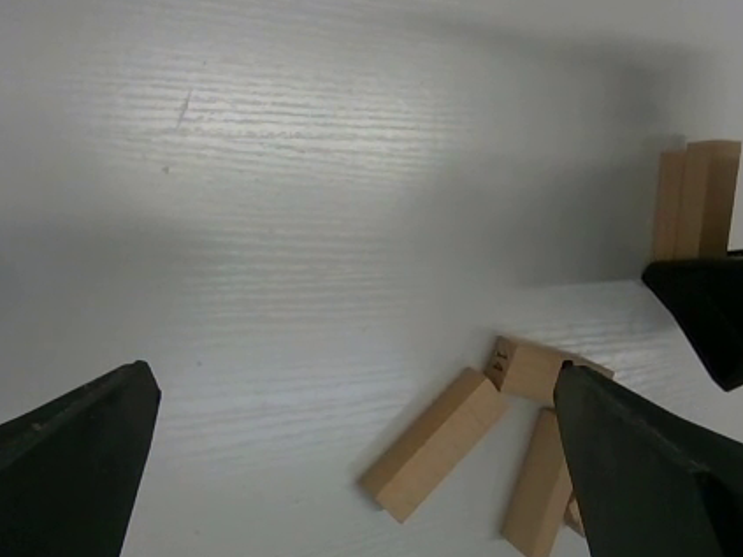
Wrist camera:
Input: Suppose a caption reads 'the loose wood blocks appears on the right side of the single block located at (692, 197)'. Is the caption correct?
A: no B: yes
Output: A: no
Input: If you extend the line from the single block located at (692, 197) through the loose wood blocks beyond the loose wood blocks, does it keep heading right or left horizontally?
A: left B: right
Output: A: left
